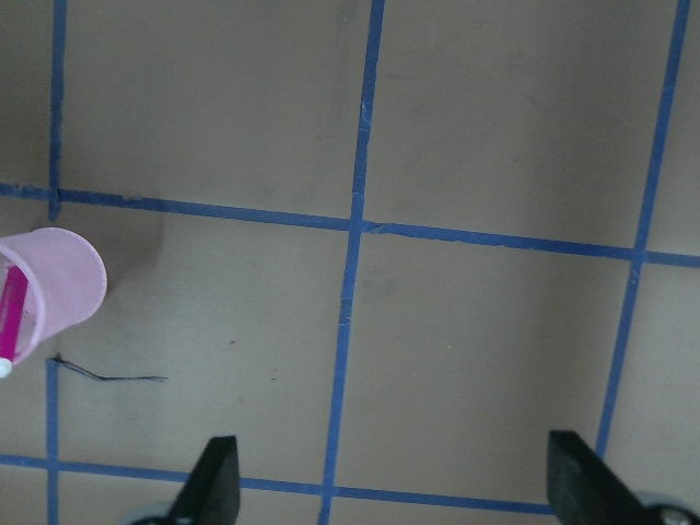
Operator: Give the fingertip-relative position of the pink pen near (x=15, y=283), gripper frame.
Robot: 254 millimeters left, 20 millimeters up and 207 millimeters forward
